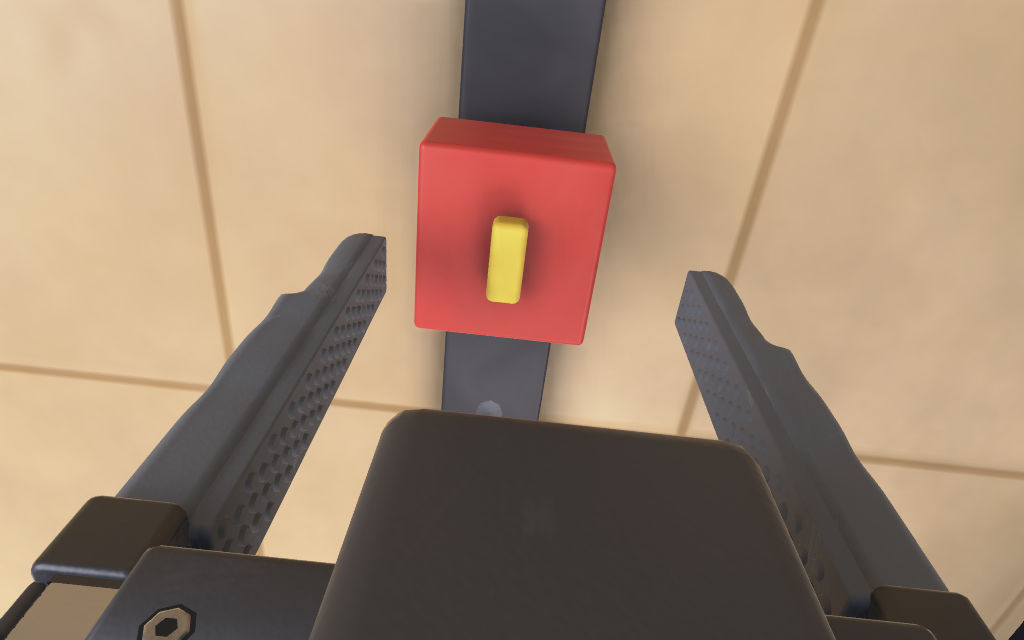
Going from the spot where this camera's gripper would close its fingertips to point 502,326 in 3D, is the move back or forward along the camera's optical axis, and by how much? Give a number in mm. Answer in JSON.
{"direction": "forward", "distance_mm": 26}

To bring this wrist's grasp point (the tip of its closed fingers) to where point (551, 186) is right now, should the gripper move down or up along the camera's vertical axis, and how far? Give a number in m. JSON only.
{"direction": "up", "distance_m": 0.026}

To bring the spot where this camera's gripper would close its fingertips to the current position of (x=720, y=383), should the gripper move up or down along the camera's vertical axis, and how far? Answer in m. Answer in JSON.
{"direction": "down", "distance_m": 0.024}

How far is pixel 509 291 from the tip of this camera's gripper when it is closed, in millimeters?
12

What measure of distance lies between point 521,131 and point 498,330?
0.204ft

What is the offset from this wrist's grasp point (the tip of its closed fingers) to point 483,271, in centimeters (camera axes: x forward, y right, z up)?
(1.6, -1.5, 0.4)

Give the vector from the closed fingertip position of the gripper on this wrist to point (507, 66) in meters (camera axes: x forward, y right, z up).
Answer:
(0.036, -0.008, 0.074)

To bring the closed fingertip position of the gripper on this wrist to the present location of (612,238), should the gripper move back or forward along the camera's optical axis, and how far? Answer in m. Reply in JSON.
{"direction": "forward", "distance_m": 0.085}

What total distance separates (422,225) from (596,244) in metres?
0.051

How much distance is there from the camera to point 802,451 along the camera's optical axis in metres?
0.101

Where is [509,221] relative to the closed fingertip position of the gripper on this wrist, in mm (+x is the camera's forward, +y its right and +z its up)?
(1, -7, 16)

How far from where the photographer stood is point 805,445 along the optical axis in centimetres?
10.2

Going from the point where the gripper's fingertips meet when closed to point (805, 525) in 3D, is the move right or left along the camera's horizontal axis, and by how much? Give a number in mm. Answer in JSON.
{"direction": "right", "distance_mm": 37}

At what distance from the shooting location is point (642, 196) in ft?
0.799

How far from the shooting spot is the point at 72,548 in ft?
0.226

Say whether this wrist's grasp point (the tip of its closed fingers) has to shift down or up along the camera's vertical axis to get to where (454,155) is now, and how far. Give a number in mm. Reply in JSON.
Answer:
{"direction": "up", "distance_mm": 34}

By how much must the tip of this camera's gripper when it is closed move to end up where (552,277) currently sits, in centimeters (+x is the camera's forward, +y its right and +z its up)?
(1.6, 0.6, 0.2)

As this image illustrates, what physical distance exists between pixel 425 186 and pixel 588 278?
0.055 meters

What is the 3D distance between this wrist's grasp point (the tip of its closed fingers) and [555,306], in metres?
0.024

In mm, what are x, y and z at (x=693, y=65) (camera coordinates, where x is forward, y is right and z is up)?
(219, 65, 91)
